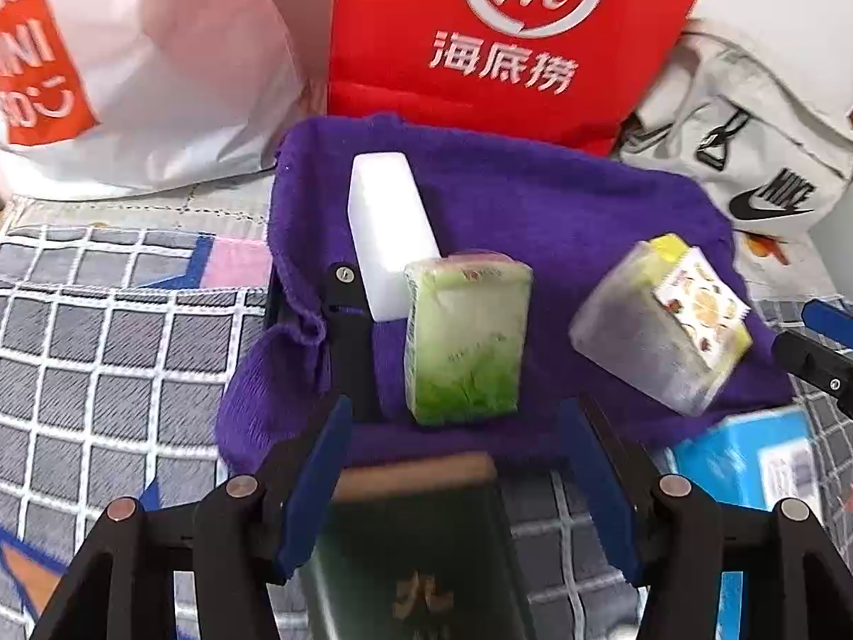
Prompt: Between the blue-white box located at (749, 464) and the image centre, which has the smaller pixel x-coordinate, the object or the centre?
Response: the centre

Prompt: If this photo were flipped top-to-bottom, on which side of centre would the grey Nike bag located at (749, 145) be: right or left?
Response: right

